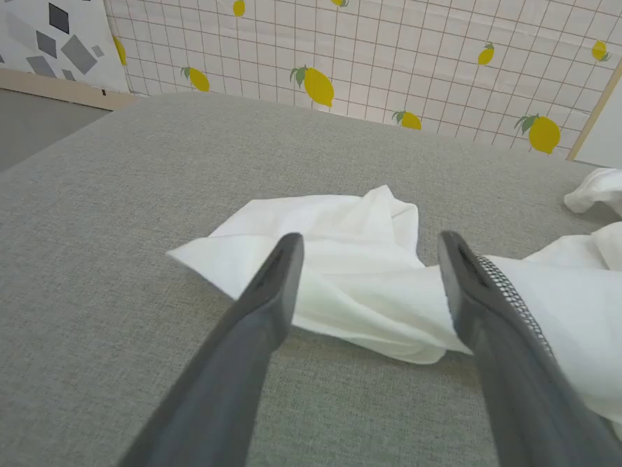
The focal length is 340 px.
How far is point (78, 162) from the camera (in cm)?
27.8
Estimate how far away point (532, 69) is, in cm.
77.6
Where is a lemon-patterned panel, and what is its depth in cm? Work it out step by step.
Pixel: (329, 48)
Opposite edges: (126, 67), (618, 67)
Size in the image = 618 − 126 = 492 px
Physical size ≈ 125.5 cm
Distance = focal length × physical size ÷ size in the image = 340 × 125.5 ÷ 492 = 86.7 cm
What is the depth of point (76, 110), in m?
1.054
